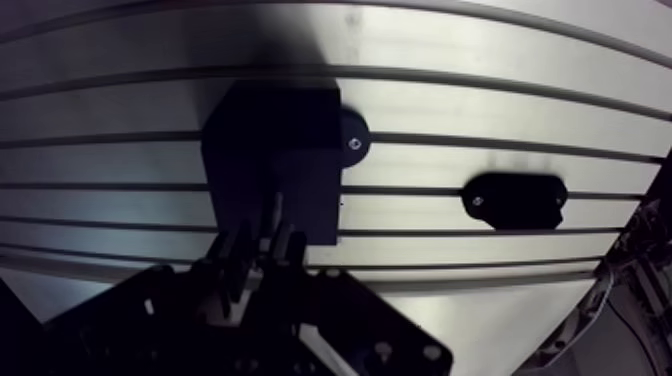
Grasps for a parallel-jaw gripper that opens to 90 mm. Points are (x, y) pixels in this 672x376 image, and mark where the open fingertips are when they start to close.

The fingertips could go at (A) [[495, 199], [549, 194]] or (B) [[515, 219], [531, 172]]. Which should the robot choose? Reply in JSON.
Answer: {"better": "B", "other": "too_narrow"}

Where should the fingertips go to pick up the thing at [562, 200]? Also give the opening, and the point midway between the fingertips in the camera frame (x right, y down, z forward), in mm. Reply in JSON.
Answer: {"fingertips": [[483, 232], [503, 160]], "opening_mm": 81, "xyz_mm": [134, 1, 301]}

